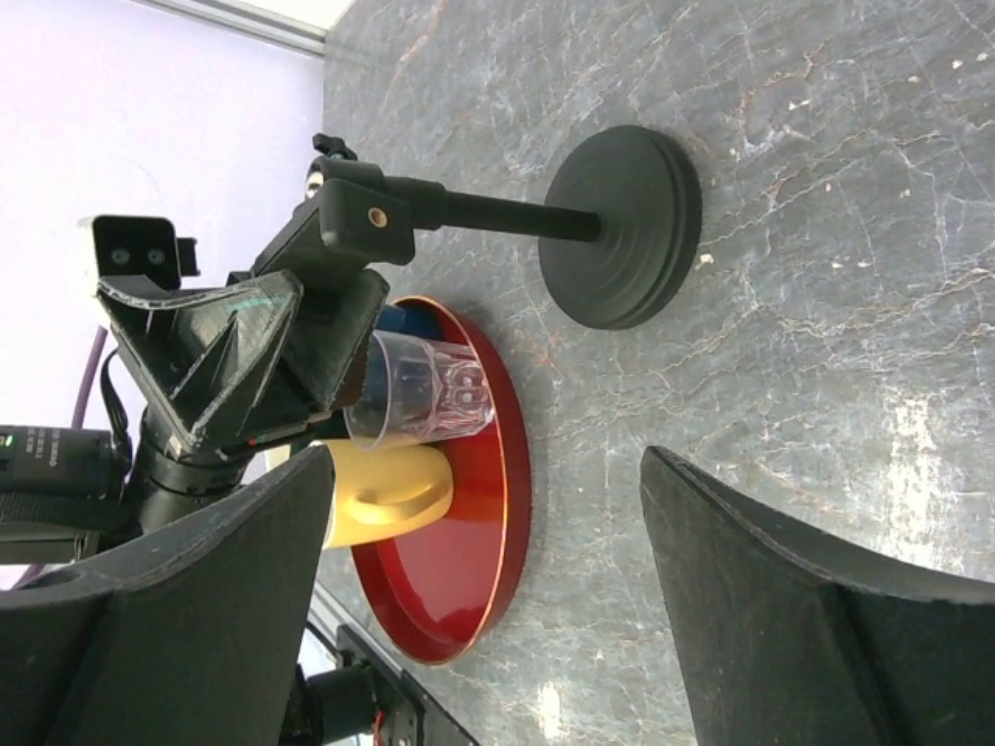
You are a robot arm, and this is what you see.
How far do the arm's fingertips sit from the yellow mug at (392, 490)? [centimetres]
Approximately 31.0cm
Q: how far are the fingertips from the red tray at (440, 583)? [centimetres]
Approximately 39.5cm
